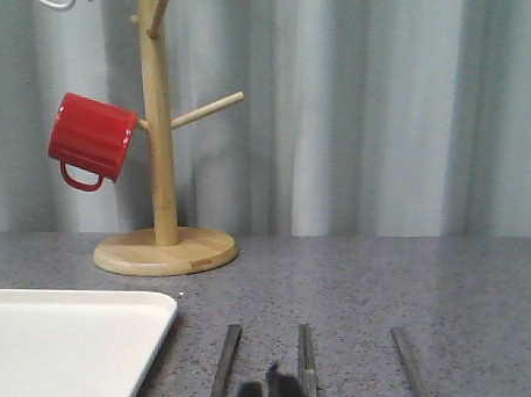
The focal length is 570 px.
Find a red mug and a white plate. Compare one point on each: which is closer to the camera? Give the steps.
Red mug: at (91, 136), depth ≈ 52.3 cm
White plate: at (15, 383), depth ≈ 35.5 cm
Depths: 35.5 < 52.3
Closer to the camera: white plate
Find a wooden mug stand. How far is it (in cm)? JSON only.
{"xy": [163, 250], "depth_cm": 58.9}
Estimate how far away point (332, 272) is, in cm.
55.6
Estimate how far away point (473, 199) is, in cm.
66.9
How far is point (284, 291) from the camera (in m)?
0.506
